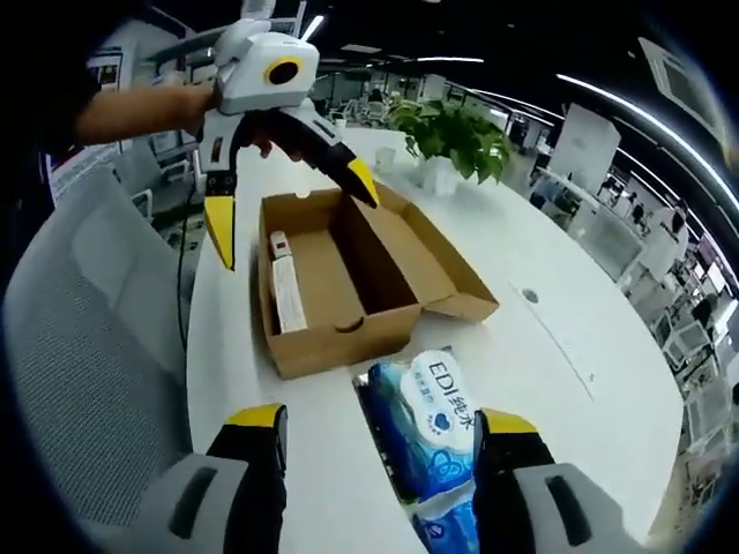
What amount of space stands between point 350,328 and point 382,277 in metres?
0.109

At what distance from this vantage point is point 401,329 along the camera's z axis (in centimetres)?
26.0

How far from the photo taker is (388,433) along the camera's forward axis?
0.712 feet

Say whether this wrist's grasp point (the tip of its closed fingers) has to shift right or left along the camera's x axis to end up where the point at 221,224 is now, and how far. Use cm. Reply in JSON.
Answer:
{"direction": "left", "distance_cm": 11.0}

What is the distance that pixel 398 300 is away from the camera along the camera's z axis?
0.282 metres

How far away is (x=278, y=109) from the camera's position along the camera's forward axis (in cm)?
14.7

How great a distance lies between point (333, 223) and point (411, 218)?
0.161m

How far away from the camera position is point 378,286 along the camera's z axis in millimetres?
329

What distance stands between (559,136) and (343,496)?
236.25 inches

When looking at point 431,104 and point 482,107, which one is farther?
point 482,107

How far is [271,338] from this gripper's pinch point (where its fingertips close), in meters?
0.123

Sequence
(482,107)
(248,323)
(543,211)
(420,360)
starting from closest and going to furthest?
(420,360)
(248,323)
(543,211)
(482,107)

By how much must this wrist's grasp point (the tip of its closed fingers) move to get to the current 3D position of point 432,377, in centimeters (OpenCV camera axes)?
(3.7, 2.1, 9.0)

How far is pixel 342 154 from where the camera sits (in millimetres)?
182

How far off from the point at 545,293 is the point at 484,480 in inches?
20.33

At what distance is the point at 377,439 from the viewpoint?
0.226 meters

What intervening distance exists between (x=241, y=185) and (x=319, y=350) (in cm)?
64.0

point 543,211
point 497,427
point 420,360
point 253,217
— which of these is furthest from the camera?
point 543,211

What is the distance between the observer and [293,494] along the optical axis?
0.557 ft

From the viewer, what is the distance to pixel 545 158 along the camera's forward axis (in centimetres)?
369.6

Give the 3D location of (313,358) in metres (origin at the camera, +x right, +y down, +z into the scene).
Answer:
(-0.069, 0.063, 0.237)

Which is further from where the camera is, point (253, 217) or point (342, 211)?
point (253, 217)

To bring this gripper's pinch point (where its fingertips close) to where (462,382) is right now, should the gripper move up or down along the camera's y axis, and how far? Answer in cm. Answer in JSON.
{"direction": "down", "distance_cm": 2.9}

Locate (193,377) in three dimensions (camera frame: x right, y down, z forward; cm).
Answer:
(-23.4, 10.1, 22.6)

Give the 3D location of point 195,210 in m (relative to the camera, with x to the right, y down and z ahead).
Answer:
(-1.804, -0.840, 1.764)

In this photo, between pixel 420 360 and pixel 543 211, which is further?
pixel 543 211

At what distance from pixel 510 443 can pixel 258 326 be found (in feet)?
1.025
